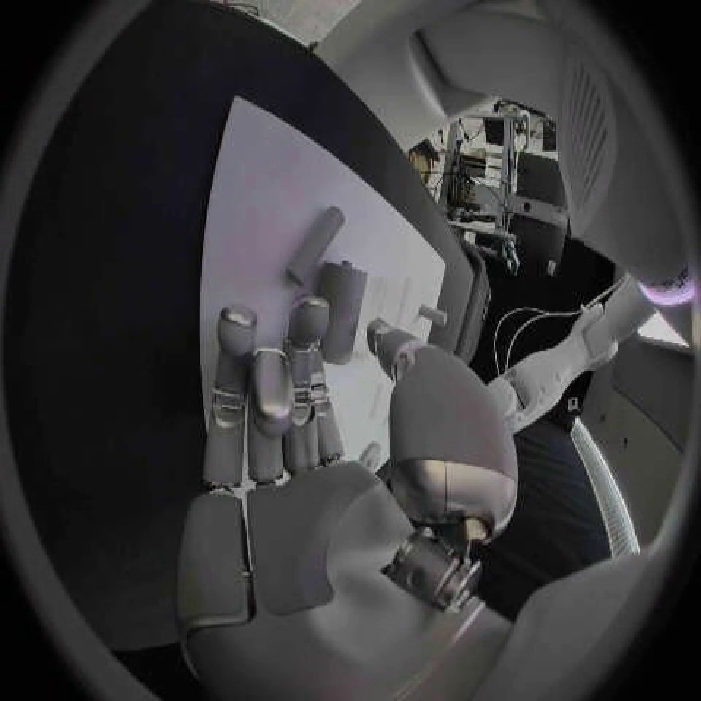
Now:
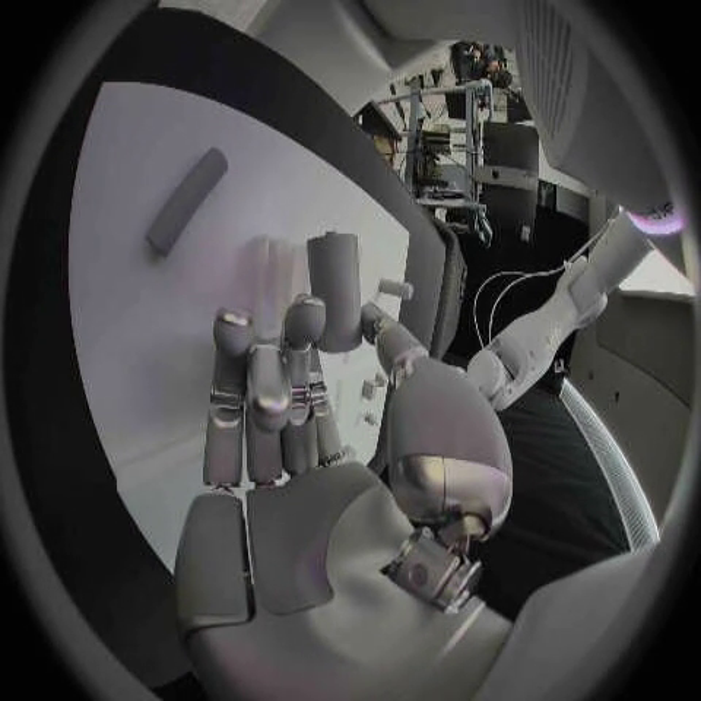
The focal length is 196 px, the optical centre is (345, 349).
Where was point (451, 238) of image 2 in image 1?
[479, 264]
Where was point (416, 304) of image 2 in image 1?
[446, 329]
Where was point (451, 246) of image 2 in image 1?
[479, 272]
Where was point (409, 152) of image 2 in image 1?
[446, 174]
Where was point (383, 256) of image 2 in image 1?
[424, 285]
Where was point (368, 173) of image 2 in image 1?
[421, 215]
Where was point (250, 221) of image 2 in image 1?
[341, 255]
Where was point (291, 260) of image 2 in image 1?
[363, 288]
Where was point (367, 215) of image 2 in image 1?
[416, 252]
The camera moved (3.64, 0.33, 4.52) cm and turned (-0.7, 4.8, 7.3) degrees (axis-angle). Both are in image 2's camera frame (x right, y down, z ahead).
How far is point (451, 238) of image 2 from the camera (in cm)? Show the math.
Same point in image 1: (479, 264)
Lens distortion: too large to triangulate
Estimated depth ≈ 82.5 cm
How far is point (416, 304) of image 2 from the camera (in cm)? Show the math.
Same point in image 1: (446, 329)
Lens distortion: too large to triangulate
Estimated depth ≈ 43.2 cm
